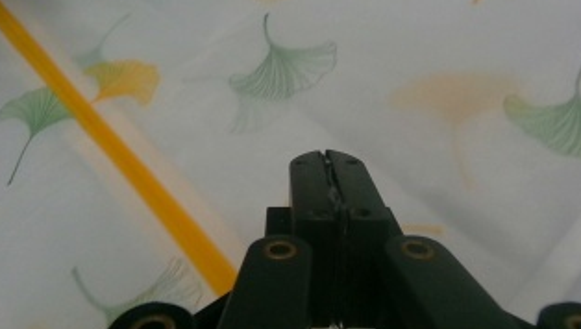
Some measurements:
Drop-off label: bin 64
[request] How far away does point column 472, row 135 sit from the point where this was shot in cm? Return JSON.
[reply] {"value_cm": 16.6}
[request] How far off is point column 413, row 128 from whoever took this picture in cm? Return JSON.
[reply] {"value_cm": 17.3}
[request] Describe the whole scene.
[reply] A black gripper with brassy rings at its joints reaches up from the bottom of the view, its jaws closed together. Behind it is a whitish covering printed with fan-shaped leaves in green, yellow and pale orange. A long yellow-orange strip slants from the upper left down toward the gripper.
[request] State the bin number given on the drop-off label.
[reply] The drop-off label gives bin 64.
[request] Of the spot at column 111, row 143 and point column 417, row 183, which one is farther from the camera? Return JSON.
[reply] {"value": "spot at column 111, row 143"}
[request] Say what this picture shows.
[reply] A black gripper with its jaws together is seen over a pale, leaf-patterned surface with a yellow-orange strip running diagonally across the left side.
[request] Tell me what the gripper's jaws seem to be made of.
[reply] They look like black plastic, though they could be dark-coated metal.
